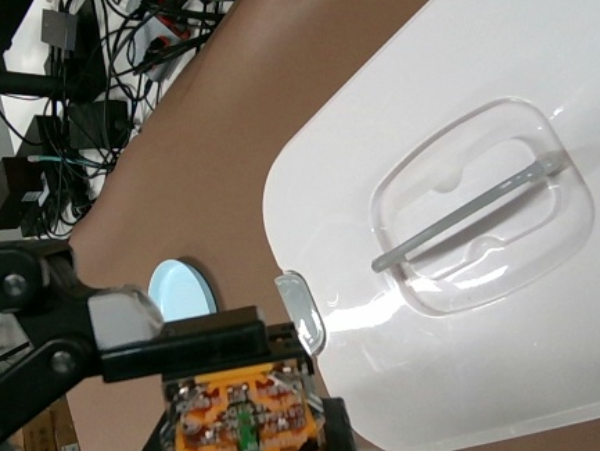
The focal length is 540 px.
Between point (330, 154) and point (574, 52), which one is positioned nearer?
point (574, 52)

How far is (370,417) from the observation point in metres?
0.363

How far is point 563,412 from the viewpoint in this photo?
0.900 ft

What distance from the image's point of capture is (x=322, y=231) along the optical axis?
38.3 cm

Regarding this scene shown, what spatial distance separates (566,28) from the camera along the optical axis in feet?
0.845

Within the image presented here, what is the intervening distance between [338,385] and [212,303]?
0.403 m

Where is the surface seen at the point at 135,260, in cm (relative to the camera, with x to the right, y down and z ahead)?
(-28.6, 6.0, 92.5)

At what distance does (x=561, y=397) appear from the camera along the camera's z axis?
274 mm

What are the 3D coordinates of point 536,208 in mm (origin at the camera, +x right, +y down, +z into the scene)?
(121, -8, 275)

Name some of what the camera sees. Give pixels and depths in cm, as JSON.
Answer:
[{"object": "switch", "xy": [244, 421], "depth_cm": 11.9}]

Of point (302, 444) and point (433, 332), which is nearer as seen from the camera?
point (302, 444)

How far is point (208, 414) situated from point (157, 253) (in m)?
0.774

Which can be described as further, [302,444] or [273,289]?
[273,289]

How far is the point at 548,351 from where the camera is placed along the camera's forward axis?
0.277 metres

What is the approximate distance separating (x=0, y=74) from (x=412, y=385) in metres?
0.934

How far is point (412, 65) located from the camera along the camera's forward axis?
32.3 centimetres

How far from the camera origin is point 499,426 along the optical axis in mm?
300

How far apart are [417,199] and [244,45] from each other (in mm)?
420
